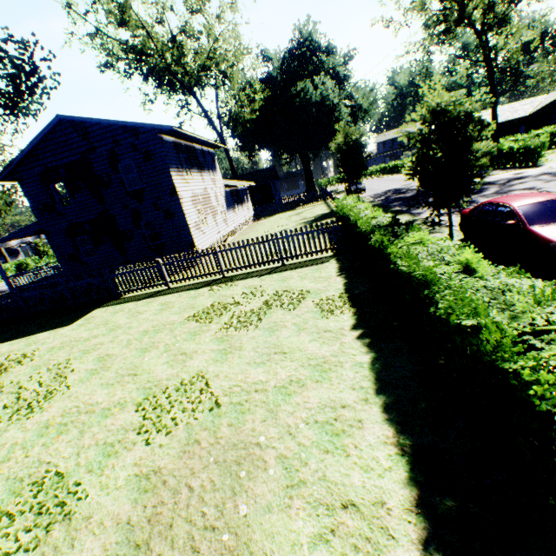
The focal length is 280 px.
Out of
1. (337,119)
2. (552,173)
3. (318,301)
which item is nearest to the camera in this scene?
(318,301)

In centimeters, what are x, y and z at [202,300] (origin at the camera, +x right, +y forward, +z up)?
(-315, 1164, -93)

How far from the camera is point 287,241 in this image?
1339cm

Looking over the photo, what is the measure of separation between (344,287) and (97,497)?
778 centimetres

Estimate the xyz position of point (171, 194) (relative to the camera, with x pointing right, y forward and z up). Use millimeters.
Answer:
(-6568, 17156, 5174)

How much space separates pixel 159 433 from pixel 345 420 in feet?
11.1

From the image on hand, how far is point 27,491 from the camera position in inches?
182

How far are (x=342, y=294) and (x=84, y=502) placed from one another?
7.38m

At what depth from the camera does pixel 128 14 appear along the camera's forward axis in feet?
86.7

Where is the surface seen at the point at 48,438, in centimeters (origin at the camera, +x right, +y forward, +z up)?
(-475, 575, -331)

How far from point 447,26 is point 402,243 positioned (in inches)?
1374

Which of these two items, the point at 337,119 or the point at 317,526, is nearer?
the point at 317,526

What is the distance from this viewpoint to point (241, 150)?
53.2 meters

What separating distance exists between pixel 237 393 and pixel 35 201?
2096cm

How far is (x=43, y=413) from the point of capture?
6617 millimetres

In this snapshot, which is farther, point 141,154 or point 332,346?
point 141,154

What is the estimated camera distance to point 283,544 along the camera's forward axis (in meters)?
3.10

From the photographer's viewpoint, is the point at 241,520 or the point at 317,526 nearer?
the point at 317,526

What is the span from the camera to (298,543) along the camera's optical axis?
3.07 metres

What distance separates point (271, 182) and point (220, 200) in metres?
20.6

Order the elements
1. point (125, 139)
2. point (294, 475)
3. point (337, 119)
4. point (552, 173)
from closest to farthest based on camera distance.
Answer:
point (294, 475) < point (125, 139) < point (552, 173) < point (337, 119)

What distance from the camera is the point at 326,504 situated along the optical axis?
133 inches

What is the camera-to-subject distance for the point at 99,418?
596 cm
